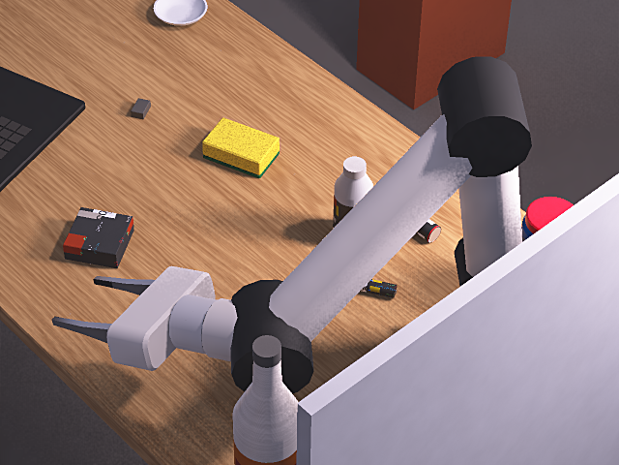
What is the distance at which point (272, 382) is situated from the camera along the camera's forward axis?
66.09 inches

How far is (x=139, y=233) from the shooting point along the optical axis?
218.7cm

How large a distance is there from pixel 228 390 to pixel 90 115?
55.7 centimetres

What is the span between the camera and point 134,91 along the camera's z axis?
94.20 inches

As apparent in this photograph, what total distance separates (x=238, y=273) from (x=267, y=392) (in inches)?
18.36

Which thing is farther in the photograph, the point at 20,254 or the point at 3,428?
the point at 3,428

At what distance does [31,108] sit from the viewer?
2.346m

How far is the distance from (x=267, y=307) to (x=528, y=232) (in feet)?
1.378

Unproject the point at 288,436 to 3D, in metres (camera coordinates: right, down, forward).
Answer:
(-0.022, 0.219, 1.720)

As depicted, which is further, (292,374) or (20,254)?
(20,254)

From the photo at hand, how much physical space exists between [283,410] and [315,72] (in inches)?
33.16

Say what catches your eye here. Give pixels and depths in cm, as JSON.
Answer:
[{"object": "box", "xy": [99, 237], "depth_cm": 214.2}, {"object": "block", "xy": [140, 108], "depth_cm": 234.6}]

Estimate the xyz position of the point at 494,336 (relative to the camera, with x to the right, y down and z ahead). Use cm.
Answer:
(19.8, 11.1, 171.2)

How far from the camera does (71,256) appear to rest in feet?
7.035

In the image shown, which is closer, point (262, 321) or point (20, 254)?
point (262, 321)

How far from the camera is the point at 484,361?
5.673 feet

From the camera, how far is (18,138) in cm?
229.9

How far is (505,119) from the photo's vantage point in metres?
1.703
